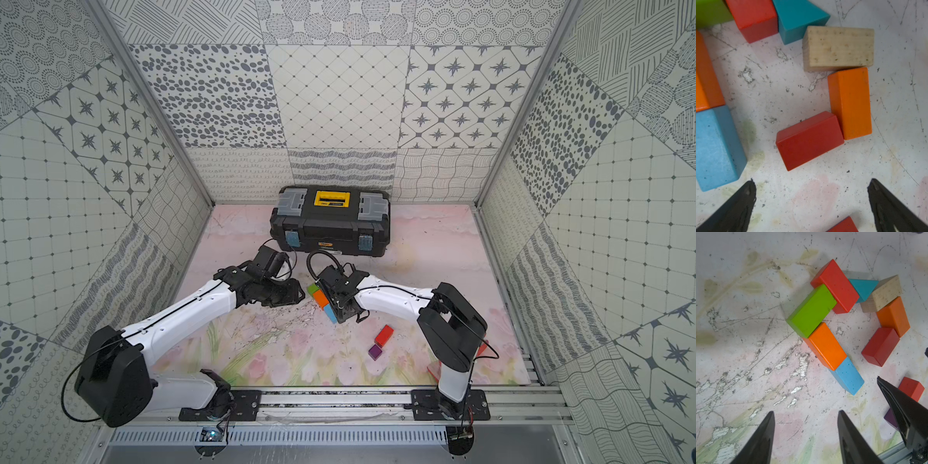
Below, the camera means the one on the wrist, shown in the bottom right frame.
The red brick at 836,285 lies ahead of the gripper tips, along the gripper axis, by 4.6 inches.
Relative to where the gripper currently aims, the teal triangle at 863,288 lies 3.1 inches to the right and 2.8 inches up.
In this image, the red brick at 836,285 sits on the gripper's right.
